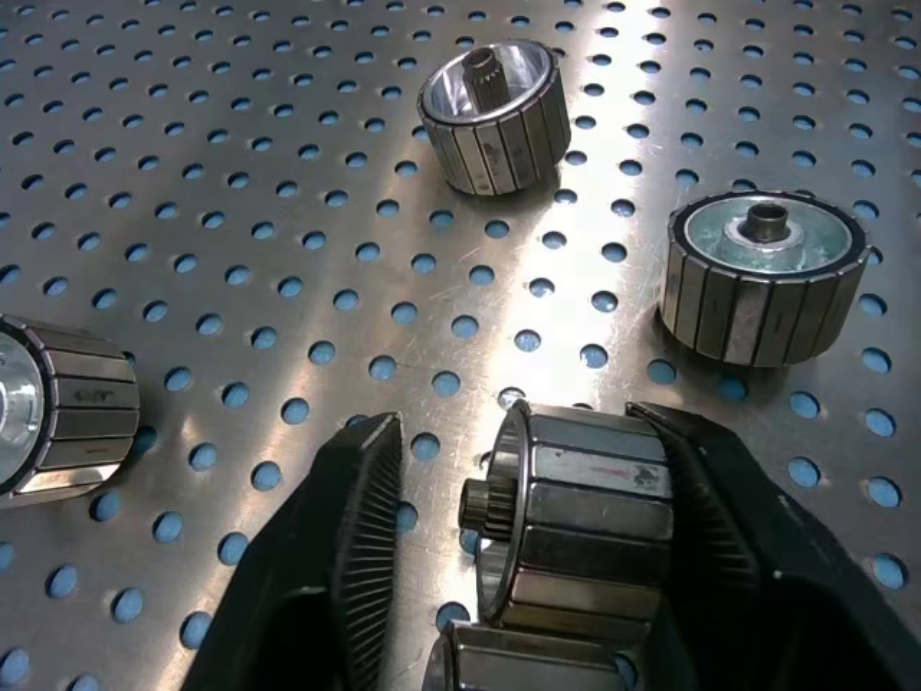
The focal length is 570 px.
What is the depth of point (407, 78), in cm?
18.2
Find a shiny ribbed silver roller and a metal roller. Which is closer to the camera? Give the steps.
Shiny ribbed silver roller: pixel (491, 107), depth ≈ 13.6 cm
Metal roller: pixel (766, 265), depth ≈ 10.3 cm
Compare the depths: 10.3 < 13.6
Closer to the camera: metal roller
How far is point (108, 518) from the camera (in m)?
0.12
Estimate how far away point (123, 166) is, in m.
0.17
